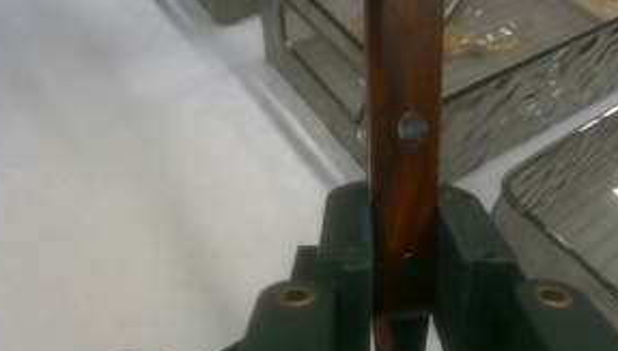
**How far from the camera would you say pixel (315, 82) is?**
259 millimeters.

**In this image, is pixel (74, 186) over 100 millimeters away from the camera? Reply YES or NO.**
YES.

**I need the actual distance from pixel (74, 186) to pixel (315, 82), not the on-screen one.**
136 millimeters.

**Tell me how far it is between pixel (431, 29) and pixel (515, 225).**
105 millimeters.

